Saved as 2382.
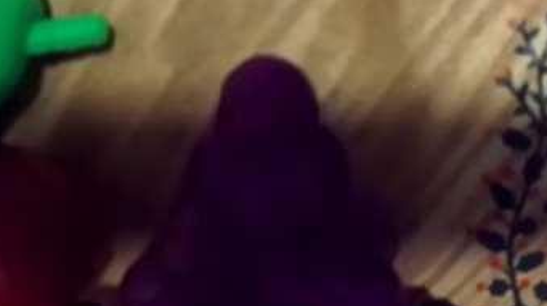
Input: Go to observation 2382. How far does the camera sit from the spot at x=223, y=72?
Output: about 151 millimeters
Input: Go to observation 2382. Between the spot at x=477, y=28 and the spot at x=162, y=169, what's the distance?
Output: about 85 millimeters
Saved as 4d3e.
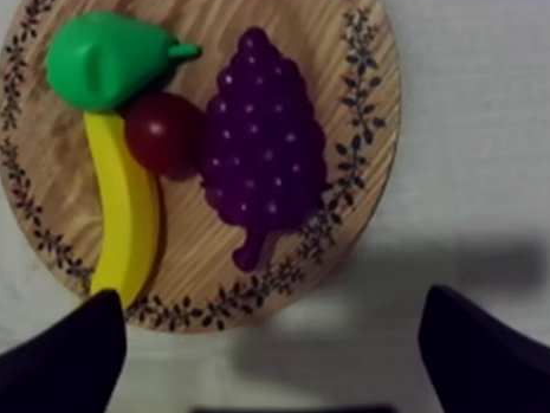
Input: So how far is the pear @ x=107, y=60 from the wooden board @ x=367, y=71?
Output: about 157 millimeters
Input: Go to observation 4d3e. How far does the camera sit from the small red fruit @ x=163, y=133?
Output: about 264 millimeters
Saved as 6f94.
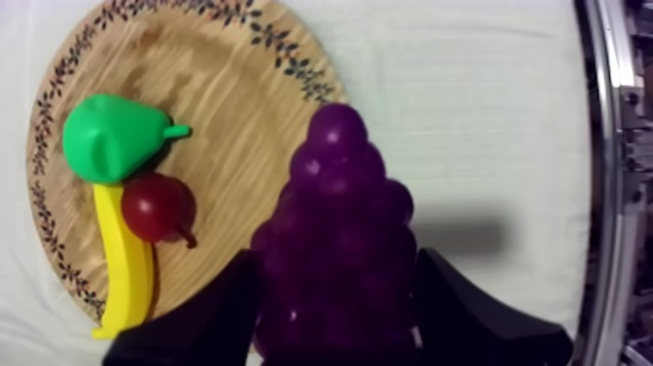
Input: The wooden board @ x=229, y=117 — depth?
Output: about 270 millimeters
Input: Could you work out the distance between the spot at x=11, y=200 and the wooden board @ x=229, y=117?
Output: about 300 millimeters
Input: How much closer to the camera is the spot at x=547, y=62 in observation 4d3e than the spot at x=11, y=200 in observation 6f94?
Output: 80 millimeters
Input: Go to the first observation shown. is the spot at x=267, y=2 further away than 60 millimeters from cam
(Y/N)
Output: Y
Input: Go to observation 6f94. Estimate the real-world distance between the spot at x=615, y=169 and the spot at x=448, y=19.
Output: about 173 millimeters
